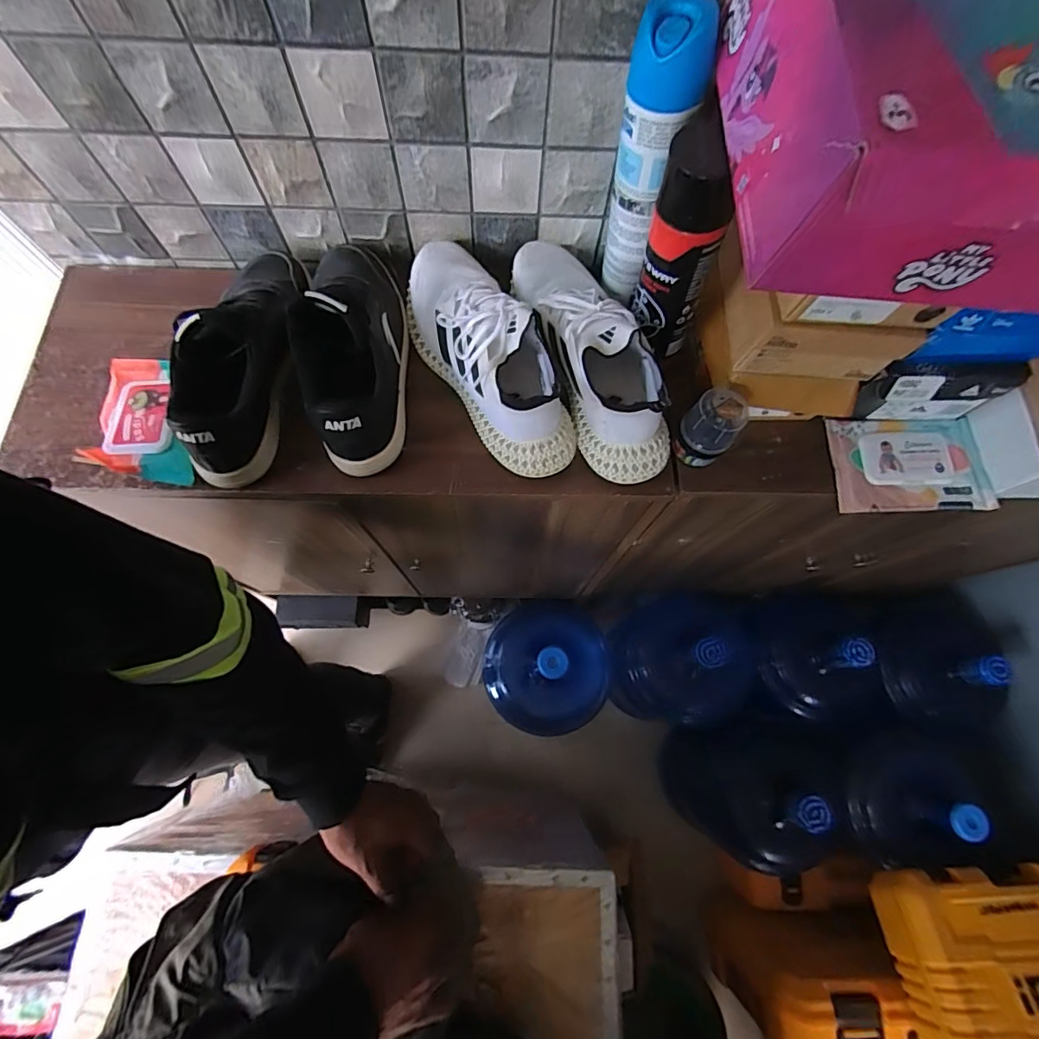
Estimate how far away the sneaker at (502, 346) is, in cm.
53.1
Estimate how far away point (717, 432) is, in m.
0.498
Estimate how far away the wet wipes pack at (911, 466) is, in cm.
55.8
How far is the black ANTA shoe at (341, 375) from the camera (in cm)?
53.0
